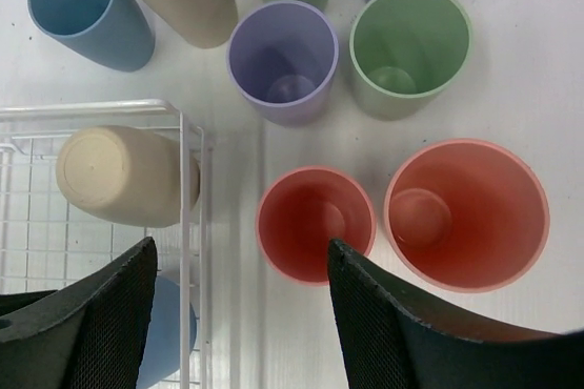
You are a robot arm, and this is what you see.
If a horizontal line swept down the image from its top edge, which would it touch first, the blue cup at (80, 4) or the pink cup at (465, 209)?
the blue cup
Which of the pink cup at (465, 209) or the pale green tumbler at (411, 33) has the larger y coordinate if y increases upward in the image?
the pale green tumbler
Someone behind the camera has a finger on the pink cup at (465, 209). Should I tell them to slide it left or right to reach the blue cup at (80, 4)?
left
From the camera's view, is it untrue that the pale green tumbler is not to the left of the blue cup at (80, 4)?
no
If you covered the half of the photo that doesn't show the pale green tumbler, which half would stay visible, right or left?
right
